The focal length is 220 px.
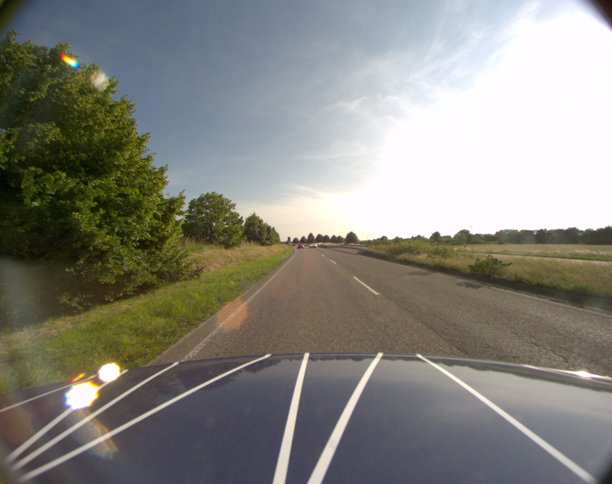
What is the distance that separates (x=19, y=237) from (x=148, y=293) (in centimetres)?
348

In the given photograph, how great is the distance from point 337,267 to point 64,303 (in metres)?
11.9

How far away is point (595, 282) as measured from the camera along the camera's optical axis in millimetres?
5524

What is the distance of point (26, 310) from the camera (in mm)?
5083

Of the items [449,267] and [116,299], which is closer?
[116,299]

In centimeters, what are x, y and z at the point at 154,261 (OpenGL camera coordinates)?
(-637, -85, -920)

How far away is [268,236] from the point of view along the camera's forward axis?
36.0 m

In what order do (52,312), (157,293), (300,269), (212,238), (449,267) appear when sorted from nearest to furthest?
(52,312) → (157,293) → (449,267) → (300,269) → (212,238)

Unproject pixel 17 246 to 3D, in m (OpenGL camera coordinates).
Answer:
(-7.53, -0.11, -5.72)

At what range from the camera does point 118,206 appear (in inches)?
252

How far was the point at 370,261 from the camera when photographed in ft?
55.4

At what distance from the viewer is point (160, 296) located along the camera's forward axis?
752cm

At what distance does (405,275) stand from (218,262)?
11185 mm

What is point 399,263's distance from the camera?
14493 mm

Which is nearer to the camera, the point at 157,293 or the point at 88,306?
the point at 88,306

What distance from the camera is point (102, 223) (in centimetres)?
667

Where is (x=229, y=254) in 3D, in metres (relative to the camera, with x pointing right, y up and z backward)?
(-5.93, -1.01, -16.92)

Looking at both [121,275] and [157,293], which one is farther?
[157,293]

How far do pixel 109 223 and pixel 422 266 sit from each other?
13550 mm

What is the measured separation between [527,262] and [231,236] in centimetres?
2151

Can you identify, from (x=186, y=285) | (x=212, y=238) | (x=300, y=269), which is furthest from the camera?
(x=212, y=238)

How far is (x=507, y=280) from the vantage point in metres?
6.73

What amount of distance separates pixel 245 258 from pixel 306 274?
8.44 m
